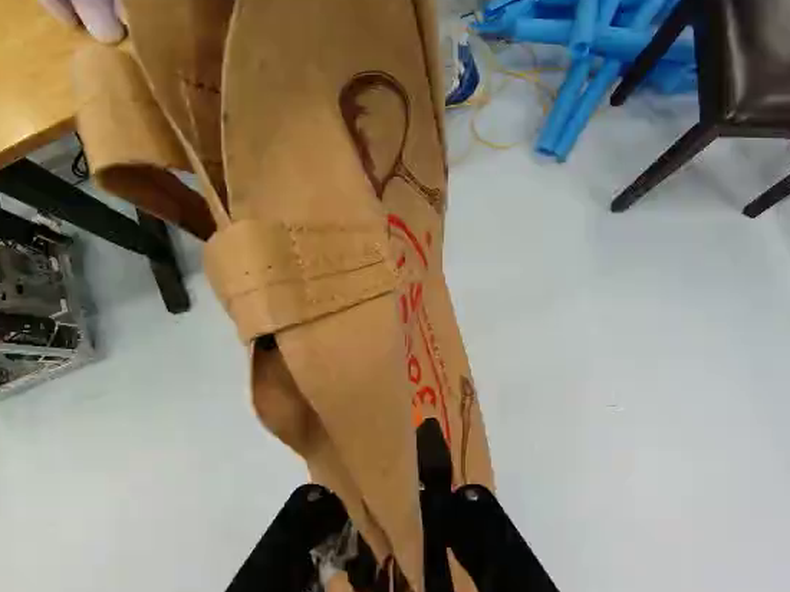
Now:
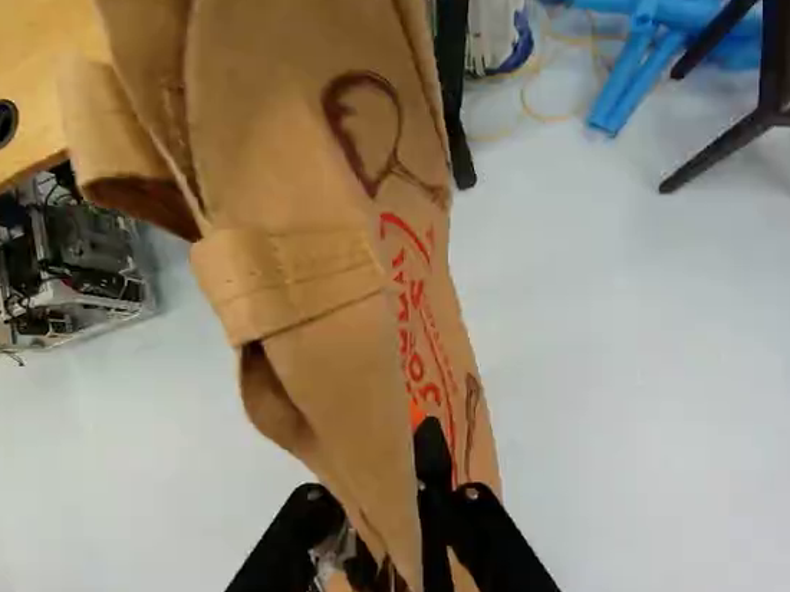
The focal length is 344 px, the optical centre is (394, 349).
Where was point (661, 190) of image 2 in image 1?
[612, 208]
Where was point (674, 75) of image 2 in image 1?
[613, 101]
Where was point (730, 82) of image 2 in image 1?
[665, 107]
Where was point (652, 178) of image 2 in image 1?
[603, 198]
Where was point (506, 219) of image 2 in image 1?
[466, 243]
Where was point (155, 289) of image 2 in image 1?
[92, 333]
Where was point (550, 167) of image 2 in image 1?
[505, 191]
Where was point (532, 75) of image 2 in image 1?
[480, 105]
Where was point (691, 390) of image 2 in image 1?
[667, 403]
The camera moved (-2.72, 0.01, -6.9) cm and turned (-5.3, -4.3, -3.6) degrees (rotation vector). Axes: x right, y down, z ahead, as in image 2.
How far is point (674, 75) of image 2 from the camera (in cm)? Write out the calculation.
Match in image 1: (613, 101)
Lens distortion: too large to triangulate
Estimated depth ≈ 105.0 cm
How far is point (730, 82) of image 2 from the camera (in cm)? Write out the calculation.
Match in image 1: (665, 107)
Lens distortion: too large to triangulate
Estimated depth ≈ 103.4 cm
